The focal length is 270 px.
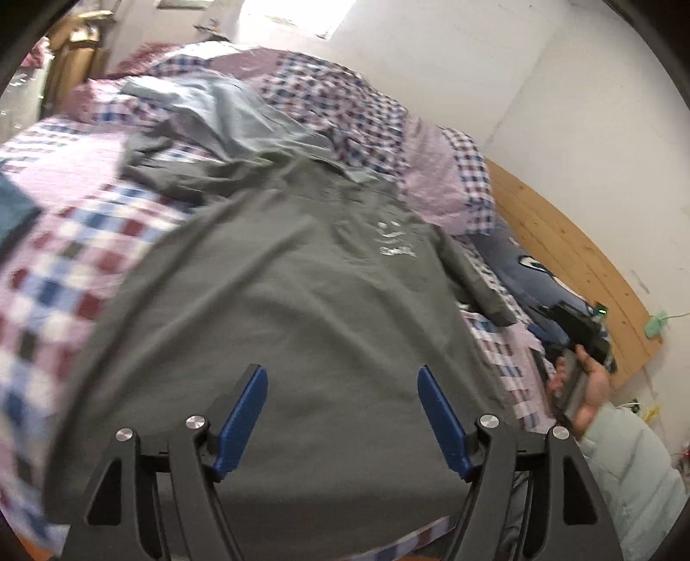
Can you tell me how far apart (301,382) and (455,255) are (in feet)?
1.379

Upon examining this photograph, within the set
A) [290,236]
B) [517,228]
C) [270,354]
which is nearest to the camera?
[270,354]

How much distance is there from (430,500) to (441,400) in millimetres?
151

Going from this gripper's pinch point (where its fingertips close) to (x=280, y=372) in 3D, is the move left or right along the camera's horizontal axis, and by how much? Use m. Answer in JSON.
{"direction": "left", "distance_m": 0.042}

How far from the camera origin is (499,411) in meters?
0.272

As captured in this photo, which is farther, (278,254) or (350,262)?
(350,262)

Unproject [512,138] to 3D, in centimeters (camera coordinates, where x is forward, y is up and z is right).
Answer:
(112.3, 96.7, 103.8)

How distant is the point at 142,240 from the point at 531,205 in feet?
4.735

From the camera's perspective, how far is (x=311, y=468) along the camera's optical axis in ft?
0.476

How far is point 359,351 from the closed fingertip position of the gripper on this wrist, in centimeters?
10.2

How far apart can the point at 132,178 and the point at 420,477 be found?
493 mm

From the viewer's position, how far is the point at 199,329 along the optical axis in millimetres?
169

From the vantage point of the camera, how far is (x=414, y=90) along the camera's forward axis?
1.044m

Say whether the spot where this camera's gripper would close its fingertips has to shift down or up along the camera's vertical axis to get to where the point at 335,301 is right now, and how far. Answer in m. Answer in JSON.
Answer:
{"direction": "up", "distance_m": 0.033}

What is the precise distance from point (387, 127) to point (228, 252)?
3.009 ft

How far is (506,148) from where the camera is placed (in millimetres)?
1172

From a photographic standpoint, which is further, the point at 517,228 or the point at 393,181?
the point at 517,228

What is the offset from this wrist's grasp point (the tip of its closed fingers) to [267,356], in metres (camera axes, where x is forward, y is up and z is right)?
(0.055, -0.006, -0.053)

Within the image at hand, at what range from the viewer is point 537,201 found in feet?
3.179

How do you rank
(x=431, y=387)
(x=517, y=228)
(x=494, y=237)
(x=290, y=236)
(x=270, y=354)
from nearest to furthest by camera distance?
(x=431, y=387) → (x=270, y=354) → (x=290, y=236) → (x=494, y=237) → (x=517, y=228)

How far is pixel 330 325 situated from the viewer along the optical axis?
0.768 feet

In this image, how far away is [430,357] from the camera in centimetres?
27.0

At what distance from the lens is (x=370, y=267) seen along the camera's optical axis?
1.095 ft

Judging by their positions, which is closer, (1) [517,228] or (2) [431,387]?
(2) [431,387]

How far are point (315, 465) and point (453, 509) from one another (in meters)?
0.134

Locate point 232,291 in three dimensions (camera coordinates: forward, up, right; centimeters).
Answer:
(20.4, 0.6, -8.8)

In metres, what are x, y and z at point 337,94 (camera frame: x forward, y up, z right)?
(0.705, 0.696, -0.009)
